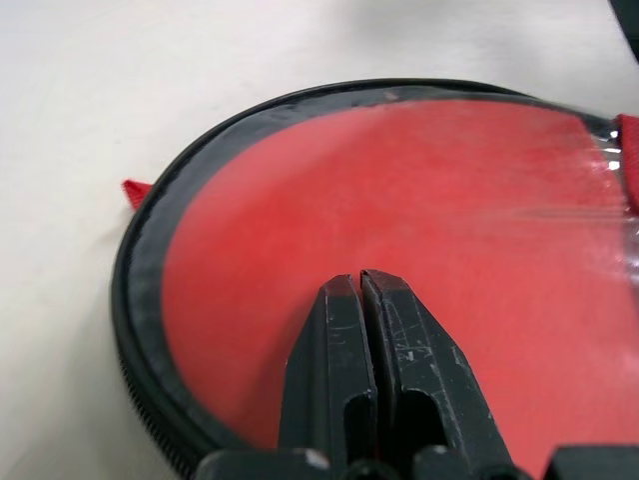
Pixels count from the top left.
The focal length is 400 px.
Give the depth of pixel column 557, row 339 relative to the camera. Measure in centimeters. No need to be exact. Digits only.
10
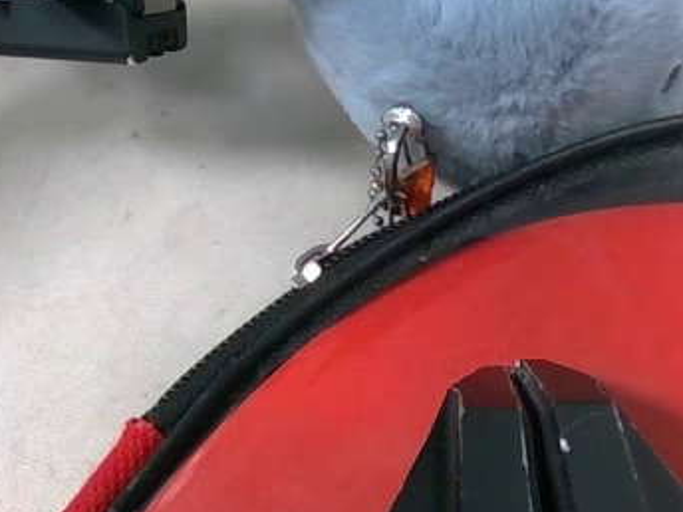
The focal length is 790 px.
Give the depth of pixel column 620, row 68 relative to the camera. Measure in centimeters. No need to be exact. Digits only.
12
